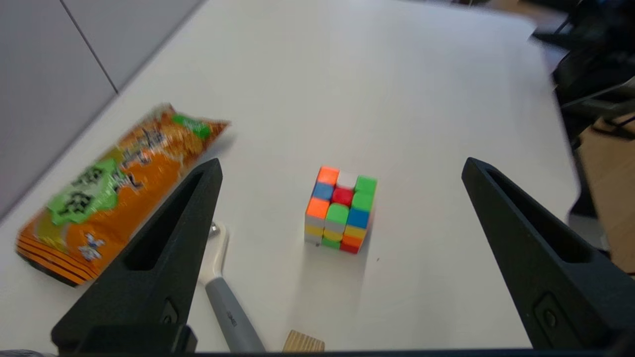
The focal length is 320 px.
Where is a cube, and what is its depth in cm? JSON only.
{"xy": [338, 213], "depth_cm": 28.1}
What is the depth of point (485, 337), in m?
0.282
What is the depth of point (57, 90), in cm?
36.0
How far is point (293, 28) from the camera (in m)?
0.558
